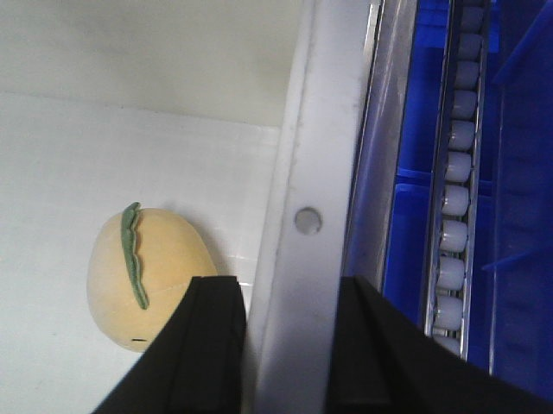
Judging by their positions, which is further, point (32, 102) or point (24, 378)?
point (32, 102)

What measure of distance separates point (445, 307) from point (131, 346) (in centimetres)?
25.3

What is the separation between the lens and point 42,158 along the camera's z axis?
34.4 centimetres

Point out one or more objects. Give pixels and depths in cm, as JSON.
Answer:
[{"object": "plush fruit", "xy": [168, 260], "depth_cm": 25.7}]

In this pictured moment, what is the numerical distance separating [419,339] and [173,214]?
0.759 feet

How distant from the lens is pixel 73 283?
1.005 ft

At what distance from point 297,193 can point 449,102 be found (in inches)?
15.74

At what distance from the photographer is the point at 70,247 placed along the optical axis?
0.317 m

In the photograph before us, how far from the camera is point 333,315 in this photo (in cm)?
7.9

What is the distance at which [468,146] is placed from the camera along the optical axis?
1.355 ft

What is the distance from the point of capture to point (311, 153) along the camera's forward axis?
0.278 ft

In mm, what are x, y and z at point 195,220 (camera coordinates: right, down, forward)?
(-60, 20, 317)

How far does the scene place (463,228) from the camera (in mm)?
382

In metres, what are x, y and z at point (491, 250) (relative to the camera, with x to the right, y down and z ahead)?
(0.178, 0.048, 0.359)

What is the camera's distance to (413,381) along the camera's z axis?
2.58 inches

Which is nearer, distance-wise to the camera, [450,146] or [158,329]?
[158,329]

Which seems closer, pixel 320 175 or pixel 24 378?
pixel 320 175

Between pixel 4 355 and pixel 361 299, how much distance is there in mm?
301
